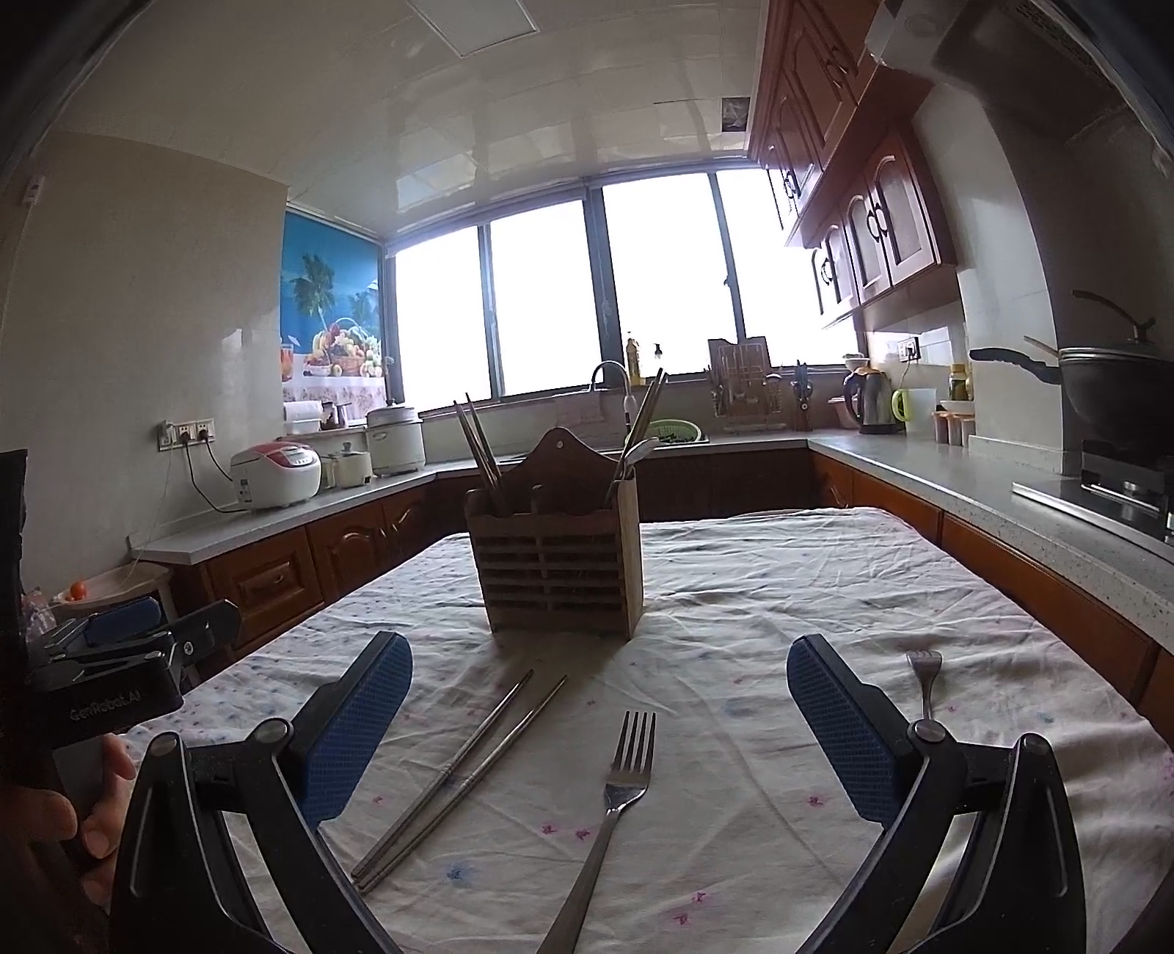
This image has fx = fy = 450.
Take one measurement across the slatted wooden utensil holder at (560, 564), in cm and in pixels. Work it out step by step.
True size: about 18.9 cm
Edge pixels: (546, 433), (559, 630)
Apparent size = sqrt((559 - 546)^2 + (630 - 433)^2) = 197 px
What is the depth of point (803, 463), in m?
1.426
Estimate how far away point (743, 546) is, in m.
0.589
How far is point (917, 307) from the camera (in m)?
1.204
